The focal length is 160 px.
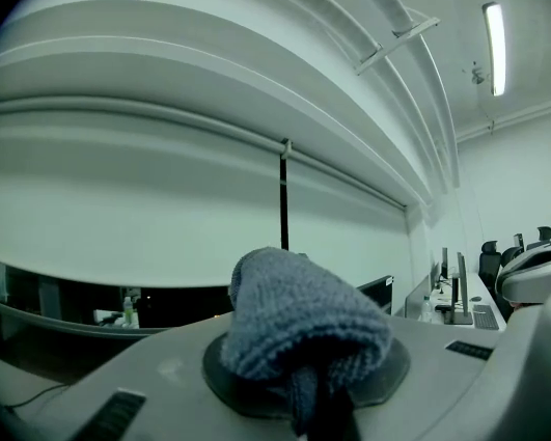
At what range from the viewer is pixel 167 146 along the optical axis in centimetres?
46.5

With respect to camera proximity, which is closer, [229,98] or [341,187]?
[229,98]

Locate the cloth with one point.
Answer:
(304,317)

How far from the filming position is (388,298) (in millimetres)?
191

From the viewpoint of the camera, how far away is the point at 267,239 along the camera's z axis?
0.59m

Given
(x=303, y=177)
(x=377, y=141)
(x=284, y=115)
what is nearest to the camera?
(x=284, y=115)

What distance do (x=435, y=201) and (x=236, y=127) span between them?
2.97 metres

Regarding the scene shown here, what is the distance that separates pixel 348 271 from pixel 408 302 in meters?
0.36

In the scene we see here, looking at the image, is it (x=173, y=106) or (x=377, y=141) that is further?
(x=377, y=141)

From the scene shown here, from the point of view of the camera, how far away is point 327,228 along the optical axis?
761 millimetres

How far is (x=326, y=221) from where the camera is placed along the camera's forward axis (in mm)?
771

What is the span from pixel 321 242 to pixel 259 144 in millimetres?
525

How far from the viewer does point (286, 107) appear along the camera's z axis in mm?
513

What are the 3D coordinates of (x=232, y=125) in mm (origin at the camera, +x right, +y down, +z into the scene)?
(-183, -391, 591)

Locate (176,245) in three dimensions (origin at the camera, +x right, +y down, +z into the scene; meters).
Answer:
(-0.293, 0.072, 0.433)

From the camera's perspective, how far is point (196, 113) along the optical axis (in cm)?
50.0

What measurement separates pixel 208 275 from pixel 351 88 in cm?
106.6

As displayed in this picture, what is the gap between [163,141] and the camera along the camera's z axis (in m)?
0.46
